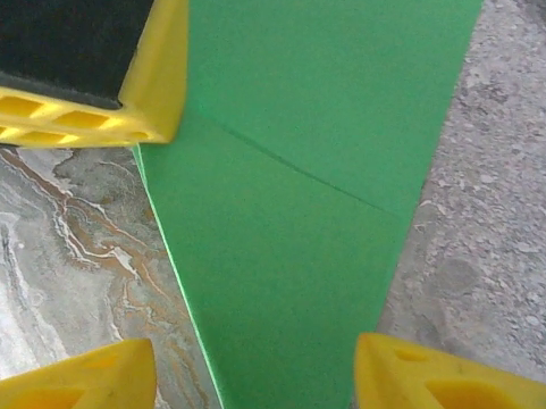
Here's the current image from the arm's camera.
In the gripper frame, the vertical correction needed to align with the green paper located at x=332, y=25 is 5.9cm up.
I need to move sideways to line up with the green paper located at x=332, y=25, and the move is 2.6cm right.
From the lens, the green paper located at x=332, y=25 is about 14.7cm away.
